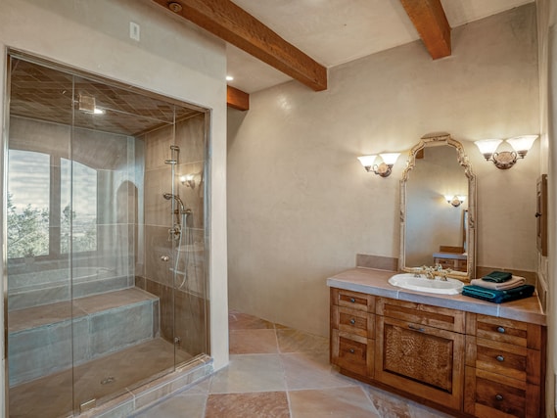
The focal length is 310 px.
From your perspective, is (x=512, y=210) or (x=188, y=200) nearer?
(x=512, y=210)

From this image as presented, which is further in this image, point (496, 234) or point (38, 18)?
point (496, 234)

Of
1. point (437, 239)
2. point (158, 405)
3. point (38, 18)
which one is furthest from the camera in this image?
point (437, 239)

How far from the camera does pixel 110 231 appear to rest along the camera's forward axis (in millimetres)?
3296

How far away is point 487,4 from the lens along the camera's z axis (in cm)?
244

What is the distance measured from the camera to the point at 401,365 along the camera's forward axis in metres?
2.39

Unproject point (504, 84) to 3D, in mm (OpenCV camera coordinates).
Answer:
(1798, -989, 2515)

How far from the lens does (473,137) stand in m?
2.64

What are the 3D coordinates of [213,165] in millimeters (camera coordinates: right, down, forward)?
(-581, -386, 2810)

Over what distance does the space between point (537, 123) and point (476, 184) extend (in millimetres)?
590

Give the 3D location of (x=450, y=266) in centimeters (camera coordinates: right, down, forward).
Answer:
(147, 49, 269)

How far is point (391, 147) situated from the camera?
3092mm

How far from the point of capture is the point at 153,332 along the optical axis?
124 inches

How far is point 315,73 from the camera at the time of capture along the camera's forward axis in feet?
11.1

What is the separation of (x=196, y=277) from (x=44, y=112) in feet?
5.94

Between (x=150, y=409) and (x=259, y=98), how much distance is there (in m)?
3.55

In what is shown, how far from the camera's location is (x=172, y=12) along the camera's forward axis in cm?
220

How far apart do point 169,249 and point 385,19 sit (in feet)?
9.41

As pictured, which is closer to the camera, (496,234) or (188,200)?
(496,234)

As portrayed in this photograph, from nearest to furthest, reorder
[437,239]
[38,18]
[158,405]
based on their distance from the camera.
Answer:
[38,18]
[158,405]
[437,239]

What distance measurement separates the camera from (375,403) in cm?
237

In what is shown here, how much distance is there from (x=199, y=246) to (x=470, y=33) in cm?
299

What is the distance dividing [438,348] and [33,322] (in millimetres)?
3061
